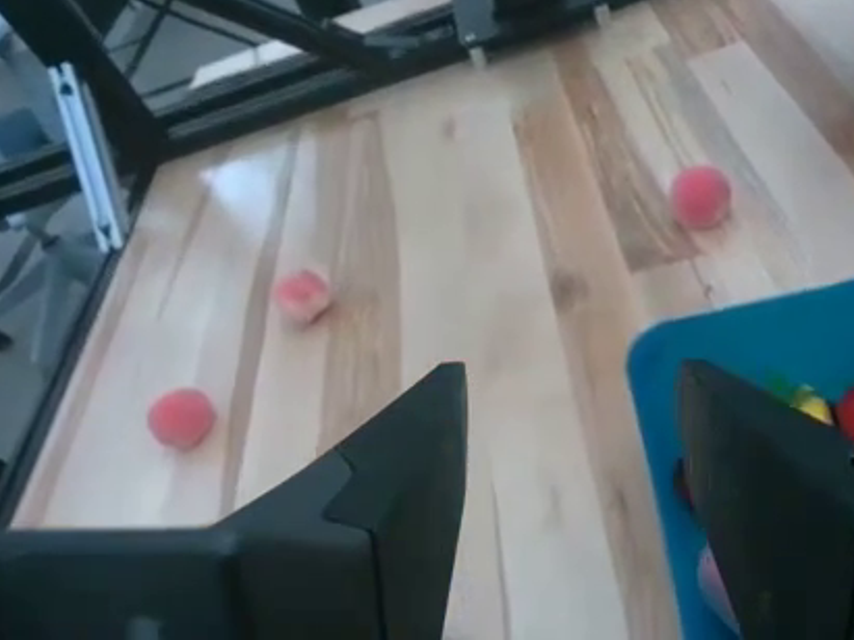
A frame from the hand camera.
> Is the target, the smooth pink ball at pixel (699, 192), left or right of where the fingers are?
With respect to the fingers, the smooth pink ball at pixel (699, 192) is located on the right.
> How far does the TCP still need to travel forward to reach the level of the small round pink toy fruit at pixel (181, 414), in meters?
Depth-wise, along the approach, the small round pink toy fruit at pixel (181, 414) lies in front of the fingers by 0.217 meters.
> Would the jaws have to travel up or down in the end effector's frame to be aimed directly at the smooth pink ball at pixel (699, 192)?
For pointing at the smooth pink ball at pixel (699, 192), the required vertical shift in the gripper's frame is down.
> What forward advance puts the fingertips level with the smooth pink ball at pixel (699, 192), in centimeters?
In the pointing direction, the distance still to close between the jaws and the smooth pink ball at pixel (699, 192) is 25.9 centimeters.
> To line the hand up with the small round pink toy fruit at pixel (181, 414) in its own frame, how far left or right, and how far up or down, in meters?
The alignment correction needed for the small round pink toy fruit at pixel (181, 414) in gripper coordinates is 0.189 meters left and 0.145 meters down.
